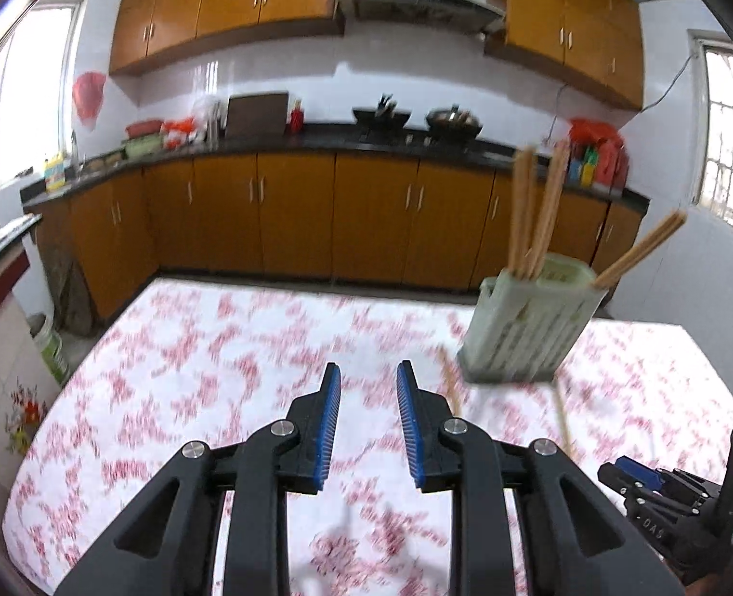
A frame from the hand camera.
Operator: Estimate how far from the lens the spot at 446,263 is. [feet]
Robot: around 5.0 feet
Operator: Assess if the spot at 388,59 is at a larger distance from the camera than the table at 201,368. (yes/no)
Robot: yes
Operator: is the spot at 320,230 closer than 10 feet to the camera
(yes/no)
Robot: yes
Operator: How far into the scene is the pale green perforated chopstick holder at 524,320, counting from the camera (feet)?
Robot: around 0.9 feet
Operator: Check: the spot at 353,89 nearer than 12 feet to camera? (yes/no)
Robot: yes
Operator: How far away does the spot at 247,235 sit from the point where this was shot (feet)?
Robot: around 4.8 feet
